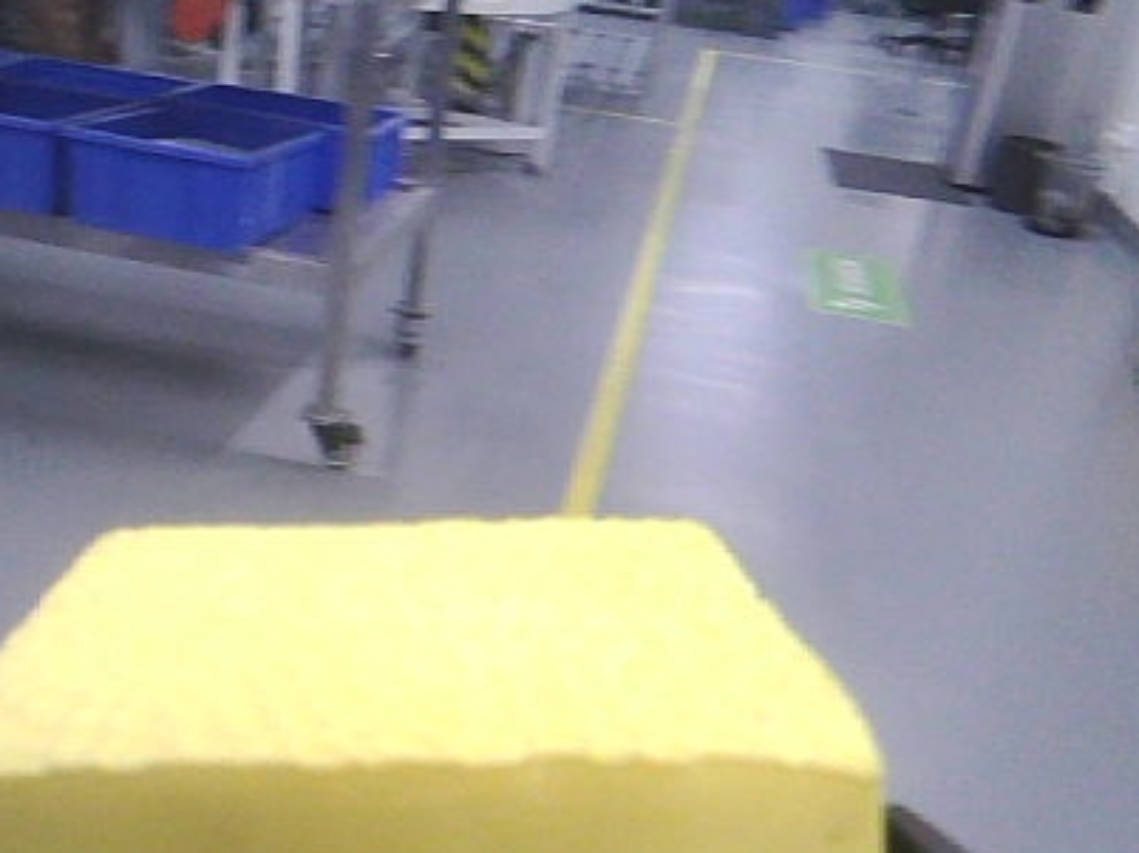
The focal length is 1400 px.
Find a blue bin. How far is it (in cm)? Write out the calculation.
Location: (179, 174)
Edges: (68, 150), (310, 195)
Apparent size = sqrt((310 - 68)**2 + (195 - 150)**2) = 246 px
Physical size ~ 42.3 cm
Distance = focal length * physical size / apparent size = 1400 * 42.3 / 246 = 240.7 cm
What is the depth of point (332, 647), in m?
0.085
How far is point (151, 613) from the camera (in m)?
0.091
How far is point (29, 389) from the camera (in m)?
2.718
